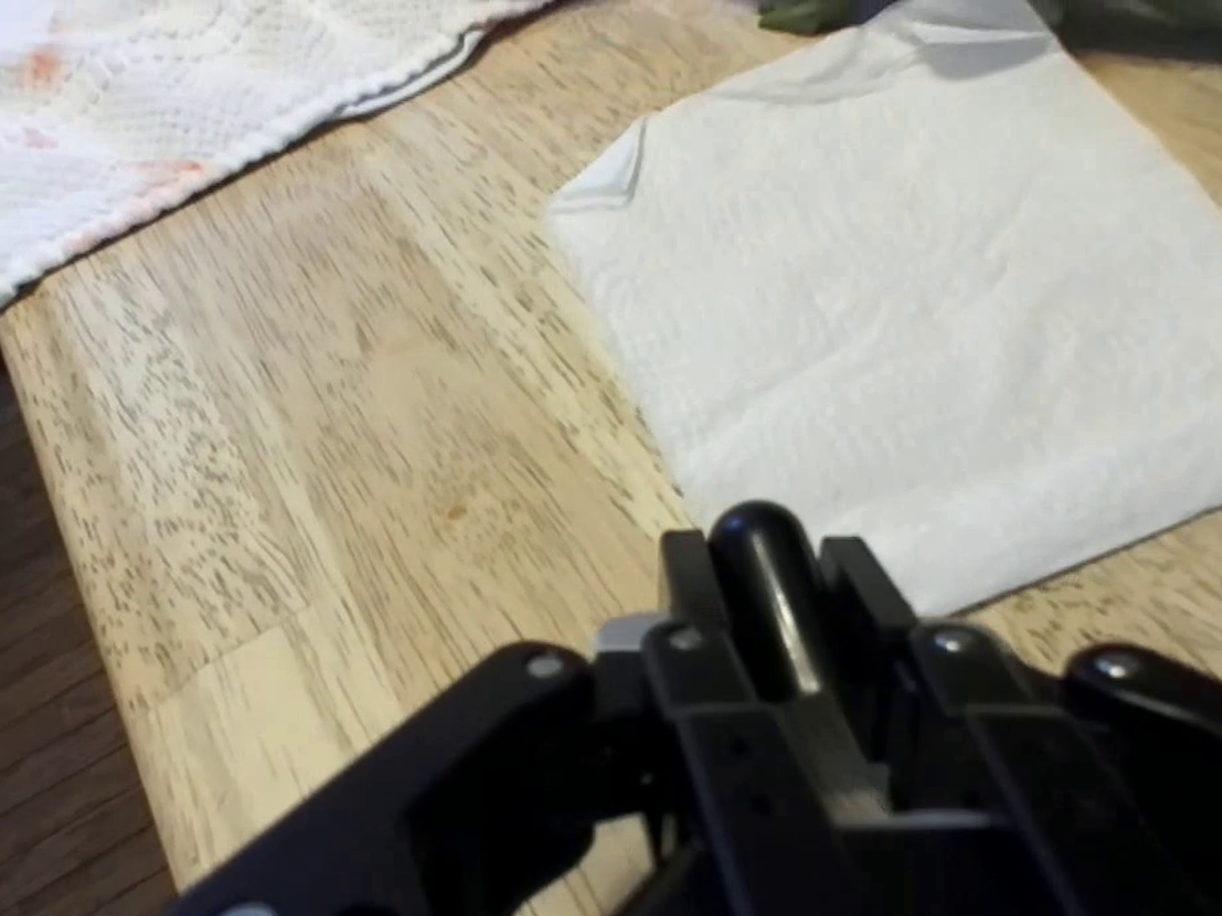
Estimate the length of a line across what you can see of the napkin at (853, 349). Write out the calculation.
Actual size ≈ 13.8 cm
Endpoints: (655, 438), (1204, 193)
Apparent size = √((1204 - 655)² + (438 - 193)²) = 601 px
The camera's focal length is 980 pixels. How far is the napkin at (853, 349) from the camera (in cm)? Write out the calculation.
Distance from the camera = focal length · actual size / apparent size = 980 · 13.8 / 601 = 22.5 cm
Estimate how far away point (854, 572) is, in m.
0.151
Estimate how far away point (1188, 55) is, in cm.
24.9
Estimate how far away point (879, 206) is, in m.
0.234
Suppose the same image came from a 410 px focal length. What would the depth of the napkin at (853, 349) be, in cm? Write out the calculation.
Distance from the camera = focal length · actual size / apparent size = 410 · 13.8 / 601 = 9.4 cm
